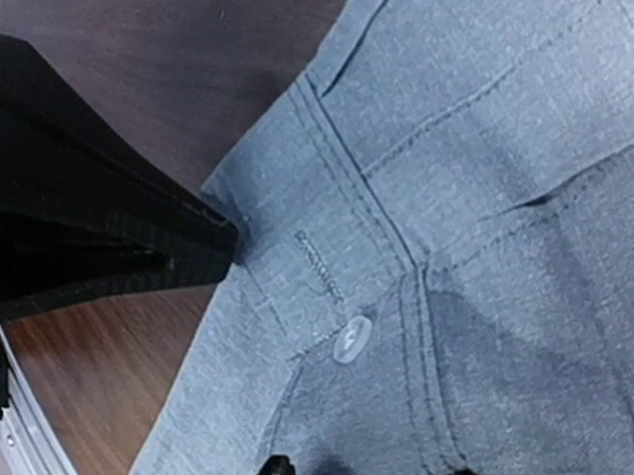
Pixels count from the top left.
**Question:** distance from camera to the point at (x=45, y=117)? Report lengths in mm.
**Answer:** approx. 107 millimeters

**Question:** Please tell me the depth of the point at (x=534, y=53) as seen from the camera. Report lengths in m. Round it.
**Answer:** approx. 0.09 meters

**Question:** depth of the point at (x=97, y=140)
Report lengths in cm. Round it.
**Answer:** approx. 12 centimeters

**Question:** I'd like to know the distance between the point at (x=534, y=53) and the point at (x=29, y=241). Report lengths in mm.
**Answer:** approx. 129 millimeters

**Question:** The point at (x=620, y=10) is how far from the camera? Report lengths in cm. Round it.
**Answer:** approx. 7 centimeters

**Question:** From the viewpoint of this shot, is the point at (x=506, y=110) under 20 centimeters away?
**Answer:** yes

